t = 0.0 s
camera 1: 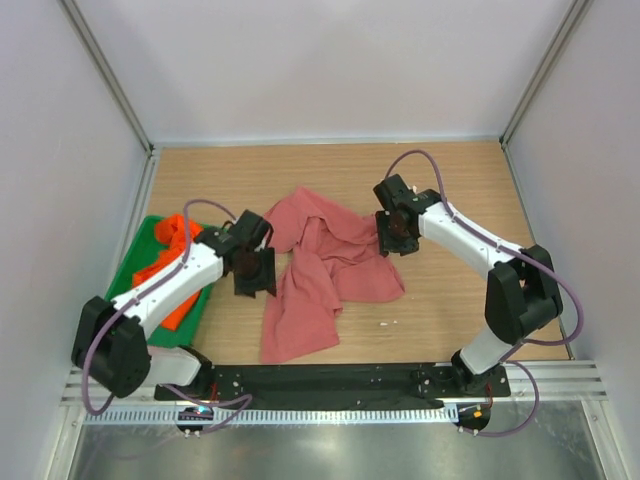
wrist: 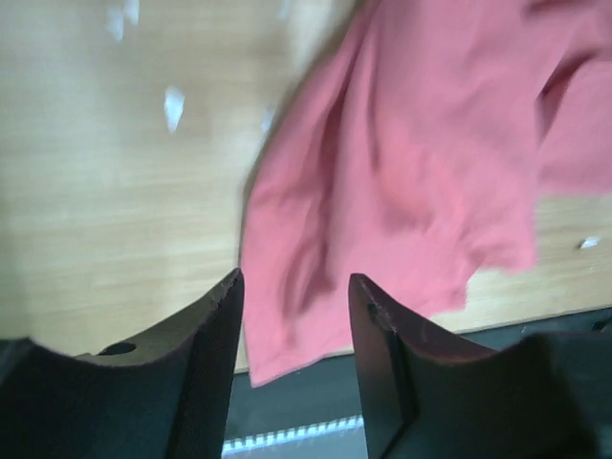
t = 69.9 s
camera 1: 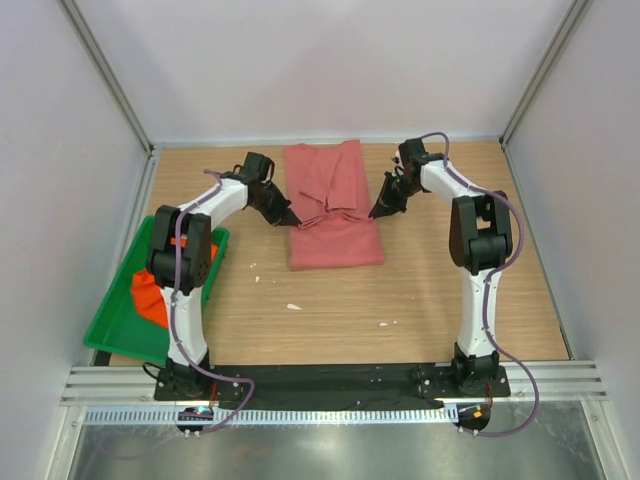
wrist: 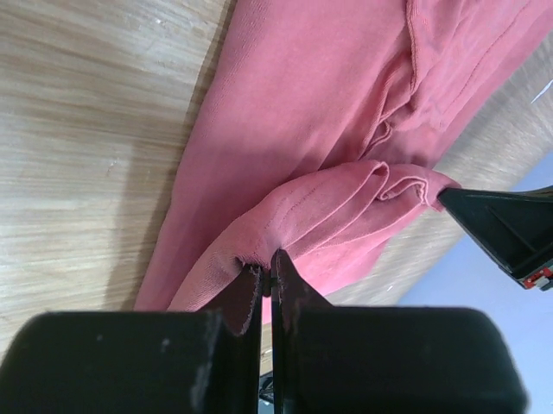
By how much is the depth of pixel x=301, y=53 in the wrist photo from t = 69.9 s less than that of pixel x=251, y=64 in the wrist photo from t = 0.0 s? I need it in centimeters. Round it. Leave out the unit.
5
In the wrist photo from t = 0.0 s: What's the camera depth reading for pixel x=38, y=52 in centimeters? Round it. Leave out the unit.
16
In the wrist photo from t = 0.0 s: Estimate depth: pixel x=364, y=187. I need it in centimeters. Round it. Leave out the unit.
24
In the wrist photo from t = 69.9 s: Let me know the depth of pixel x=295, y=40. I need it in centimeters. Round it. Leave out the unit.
13
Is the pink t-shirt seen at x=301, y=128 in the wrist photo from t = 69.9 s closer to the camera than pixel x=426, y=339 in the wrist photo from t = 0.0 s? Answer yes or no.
No.
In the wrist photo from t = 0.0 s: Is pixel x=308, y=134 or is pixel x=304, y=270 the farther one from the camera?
pixel x=304, y=270
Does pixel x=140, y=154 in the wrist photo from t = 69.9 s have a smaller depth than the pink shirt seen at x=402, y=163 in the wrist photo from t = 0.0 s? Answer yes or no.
Yes.
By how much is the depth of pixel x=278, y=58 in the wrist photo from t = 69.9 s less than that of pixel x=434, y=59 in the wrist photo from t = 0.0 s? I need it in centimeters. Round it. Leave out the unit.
7
